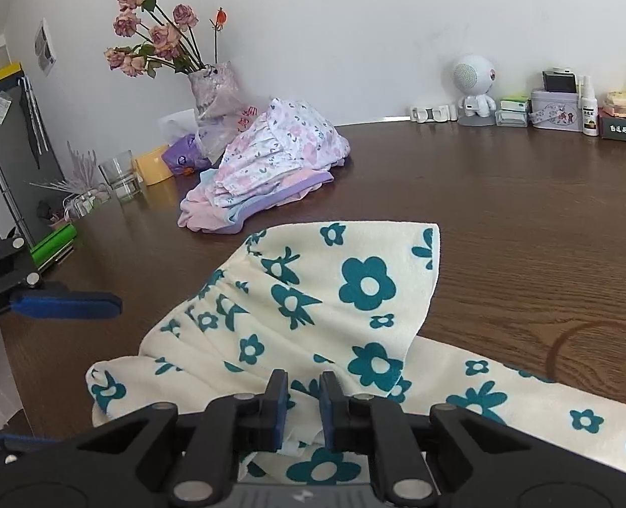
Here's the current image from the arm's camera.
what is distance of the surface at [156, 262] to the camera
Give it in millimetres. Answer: 400 millimetres from the camera.
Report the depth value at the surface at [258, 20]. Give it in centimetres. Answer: 81.7 centimetres.
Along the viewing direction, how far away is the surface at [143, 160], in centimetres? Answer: 84.2 centimetres from the camera.
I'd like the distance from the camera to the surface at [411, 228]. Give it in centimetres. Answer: Close to 15.0 centimetres.
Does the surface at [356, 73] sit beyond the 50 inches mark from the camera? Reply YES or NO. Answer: NO.
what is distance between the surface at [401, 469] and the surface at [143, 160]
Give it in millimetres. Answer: Somewhere around 938 millimetres.
